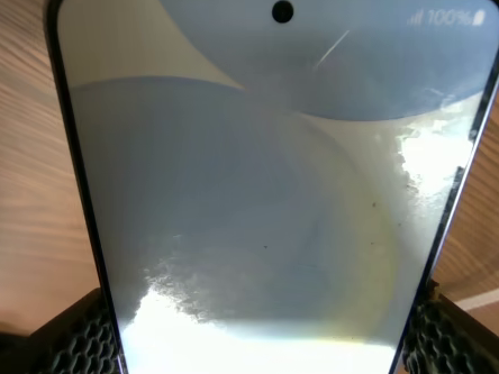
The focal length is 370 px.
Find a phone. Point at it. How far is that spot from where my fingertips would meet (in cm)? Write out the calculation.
Where the fingertips would meet: pixel (242, 308), depth ~ 9.5 cm
Phone: pixel (275, 100), depth ~ 6.3 cm
Ahead = object depth - fingertip depth = 6.3 - 9.5 = -3.2 cm
Right of the fingertips ~ 0.6 cm
Down from the fingertips ~ -4.7 cm
Straight-line distance = sqrt(ahead**2 + right**2 + down**2) = sqrt((-3.2)**2 + 0.6**2 + (-4.7)**2) = 5.7 cm
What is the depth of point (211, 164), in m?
0.07
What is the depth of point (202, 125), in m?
0.07
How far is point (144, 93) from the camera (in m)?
0.06
